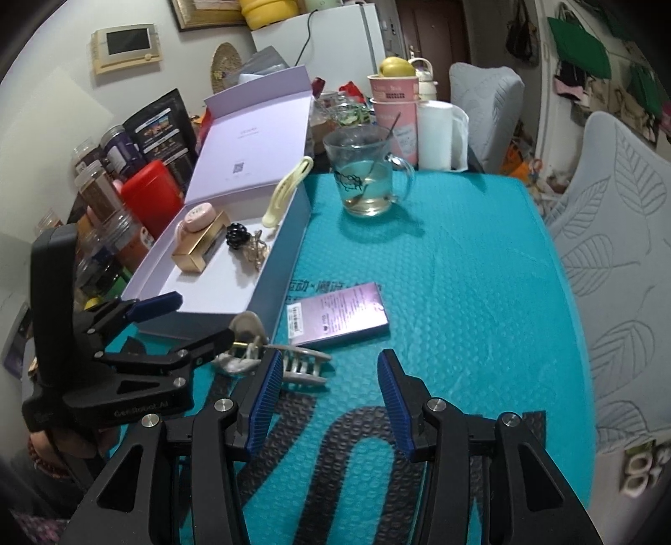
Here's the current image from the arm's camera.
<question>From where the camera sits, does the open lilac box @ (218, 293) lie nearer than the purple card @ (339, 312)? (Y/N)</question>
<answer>N.</answer>
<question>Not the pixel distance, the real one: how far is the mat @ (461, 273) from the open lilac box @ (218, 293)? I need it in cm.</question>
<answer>My estimate is 28 cm.</answer>
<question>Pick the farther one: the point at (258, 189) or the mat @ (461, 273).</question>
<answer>That would be the point at (258, 189).</answer>
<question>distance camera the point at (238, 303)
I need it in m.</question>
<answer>Approximately 0.28 m.</answer>
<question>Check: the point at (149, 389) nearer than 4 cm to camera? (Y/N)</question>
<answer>N.</answer>
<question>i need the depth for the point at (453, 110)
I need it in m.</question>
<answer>I'd estimate 0.30 m.</answer>
